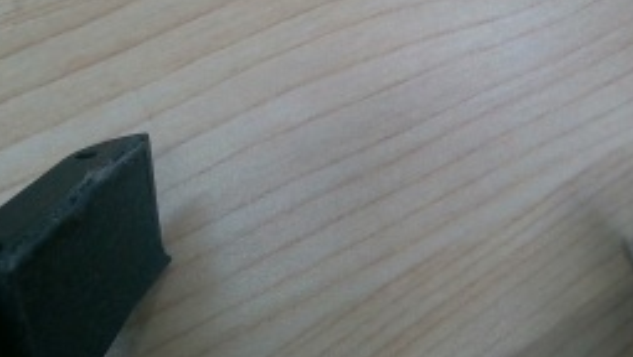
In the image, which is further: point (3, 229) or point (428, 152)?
point (428, 152)

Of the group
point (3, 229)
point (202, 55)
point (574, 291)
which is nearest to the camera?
point (3, 229)

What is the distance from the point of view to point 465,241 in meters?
0.104

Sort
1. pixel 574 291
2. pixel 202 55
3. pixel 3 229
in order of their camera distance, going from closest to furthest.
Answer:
pixel 3 229
pixel 574 291
pixel 202 55

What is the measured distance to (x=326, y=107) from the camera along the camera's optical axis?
0.380 feet

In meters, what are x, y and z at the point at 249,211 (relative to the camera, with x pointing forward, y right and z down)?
(0.108, -0.013, 0.006)

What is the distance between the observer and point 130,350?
100mm

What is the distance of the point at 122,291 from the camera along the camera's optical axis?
8.2cm

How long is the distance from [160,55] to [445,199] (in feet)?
0.232

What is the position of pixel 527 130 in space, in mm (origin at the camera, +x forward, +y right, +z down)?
(112, 45, -10)

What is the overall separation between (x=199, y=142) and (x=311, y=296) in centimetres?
4.0

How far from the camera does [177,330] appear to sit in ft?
0.330

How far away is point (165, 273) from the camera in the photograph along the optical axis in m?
0.105

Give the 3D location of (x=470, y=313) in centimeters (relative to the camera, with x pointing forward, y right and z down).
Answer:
(9.9, 2.8, 2.5)

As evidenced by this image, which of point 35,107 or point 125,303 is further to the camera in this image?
point 35,107

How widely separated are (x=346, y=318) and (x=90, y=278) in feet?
0.149

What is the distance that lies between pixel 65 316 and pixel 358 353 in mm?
50

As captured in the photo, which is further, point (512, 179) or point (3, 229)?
point (512, 179)

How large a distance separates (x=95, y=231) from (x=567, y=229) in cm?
8.5

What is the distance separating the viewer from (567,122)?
0.369 feet

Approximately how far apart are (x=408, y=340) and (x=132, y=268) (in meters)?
0.049

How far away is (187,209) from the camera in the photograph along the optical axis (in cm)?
10.9

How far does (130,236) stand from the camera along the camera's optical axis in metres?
0.083
